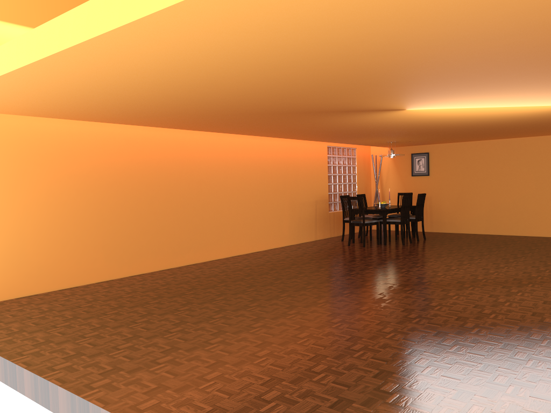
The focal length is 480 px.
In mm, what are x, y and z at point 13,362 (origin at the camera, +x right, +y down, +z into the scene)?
(-1593, 948, 2904)

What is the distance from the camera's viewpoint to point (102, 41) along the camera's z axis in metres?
2.19

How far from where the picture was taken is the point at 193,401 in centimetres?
230

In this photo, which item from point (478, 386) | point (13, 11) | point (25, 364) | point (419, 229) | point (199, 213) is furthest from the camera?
point (419, 229)

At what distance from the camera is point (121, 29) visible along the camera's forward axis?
204cm

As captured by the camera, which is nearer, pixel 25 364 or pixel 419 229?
pixel 25 364

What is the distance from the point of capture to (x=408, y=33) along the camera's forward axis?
2.20 meters

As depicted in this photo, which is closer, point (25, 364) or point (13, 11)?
point (25, 364)

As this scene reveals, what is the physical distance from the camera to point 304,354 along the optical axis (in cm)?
289

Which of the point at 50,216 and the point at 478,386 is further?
the point at 50,216

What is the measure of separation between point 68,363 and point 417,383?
2.01 metres

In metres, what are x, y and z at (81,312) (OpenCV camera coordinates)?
(-1.64, 0.90, 4.03)

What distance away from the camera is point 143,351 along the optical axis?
119 inches

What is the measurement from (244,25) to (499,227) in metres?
7.86

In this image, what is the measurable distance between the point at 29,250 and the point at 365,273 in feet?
11.6

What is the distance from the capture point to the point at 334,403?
7.34ft

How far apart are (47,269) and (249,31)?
12.5 ft

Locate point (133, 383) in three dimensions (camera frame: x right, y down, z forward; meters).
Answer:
(-0.75, 0.94, 2.53)

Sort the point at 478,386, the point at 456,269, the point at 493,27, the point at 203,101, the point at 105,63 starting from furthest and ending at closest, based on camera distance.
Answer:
the point at 456,269 > the point at 203,101 > the point at 105,63 > the point at 478,386 > the point at 493,27

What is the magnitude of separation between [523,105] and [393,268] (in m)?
2.24

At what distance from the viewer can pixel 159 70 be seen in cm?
276

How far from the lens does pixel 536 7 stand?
1.91 metres

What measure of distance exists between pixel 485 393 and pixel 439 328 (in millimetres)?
1038
